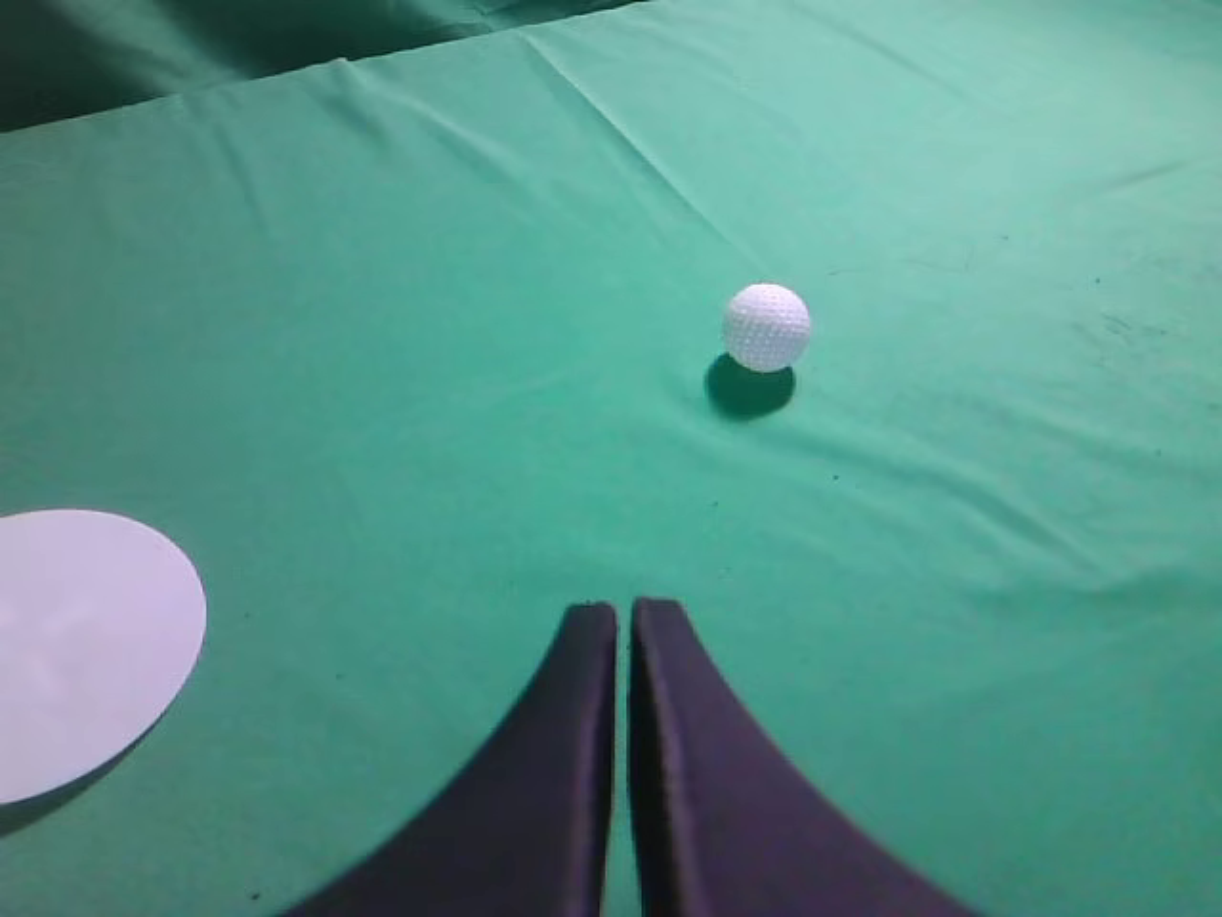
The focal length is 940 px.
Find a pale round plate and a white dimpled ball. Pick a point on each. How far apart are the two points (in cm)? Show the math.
Pale round plate: at (104, 612), depth ≈ 33.9 cm
White dimpled ball: at (766, 329), depth ≈ 40.9 cm
Difference in the image plane ≈ 27.1 cm
Depth difference = 40.9 − 33.9 = 7.0 cm
Distance = √(difference in the image plane² + depth difference²) = √(27.1² + 7.0²) = 28.0 cm
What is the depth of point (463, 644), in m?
0.34
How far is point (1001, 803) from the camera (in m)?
0.30
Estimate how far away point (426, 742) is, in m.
0.31
